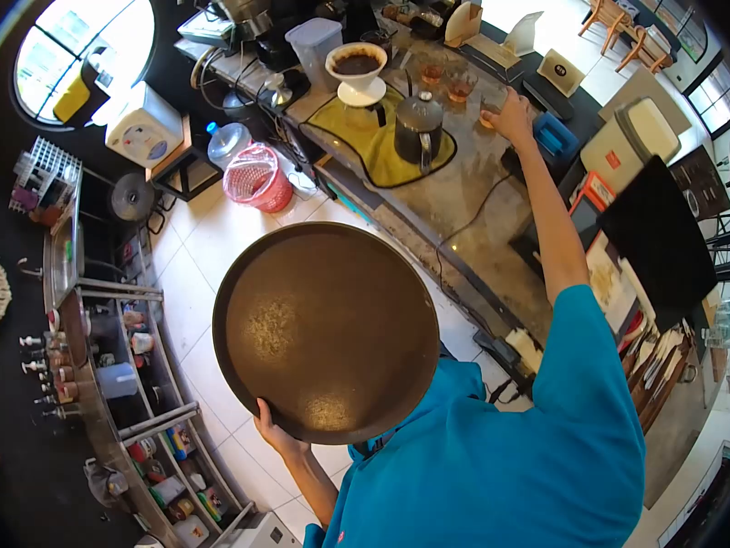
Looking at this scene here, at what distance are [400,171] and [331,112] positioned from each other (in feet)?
0.784

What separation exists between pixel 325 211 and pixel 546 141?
121.4 centimetres

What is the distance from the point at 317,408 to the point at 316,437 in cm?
6.0

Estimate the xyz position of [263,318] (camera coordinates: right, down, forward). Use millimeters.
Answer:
(-157, 69, 409)

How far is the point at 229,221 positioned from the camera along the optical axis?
169.6 cm

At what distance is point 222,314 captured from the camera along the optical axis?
1.318 feet

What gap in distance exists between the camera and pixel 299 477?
36.0cm

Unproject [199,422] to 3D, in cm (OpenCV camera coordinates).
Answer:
(-111.7, 100.3, 144.6)

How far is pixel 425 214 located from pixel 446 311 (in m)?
1.031

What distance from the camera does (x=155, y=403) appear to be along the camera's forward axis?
4.252 ft

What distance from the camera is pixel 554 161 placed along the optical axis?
460mm

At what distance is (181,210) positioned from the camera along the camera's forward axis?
1691mm

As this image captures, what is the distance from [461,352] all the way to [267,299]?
117.9 centimetres

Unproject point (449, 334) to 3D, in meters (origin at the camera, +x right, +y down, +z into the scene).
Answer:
(0.442, 0.315, 1.386)

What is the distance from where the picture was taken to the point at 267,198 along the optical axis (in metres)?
1.361

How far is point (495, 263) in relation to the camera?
1.769 feet

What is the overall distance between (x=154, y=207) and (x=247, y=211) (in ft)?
2.882

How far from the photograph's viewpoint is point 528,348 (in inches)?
20.10
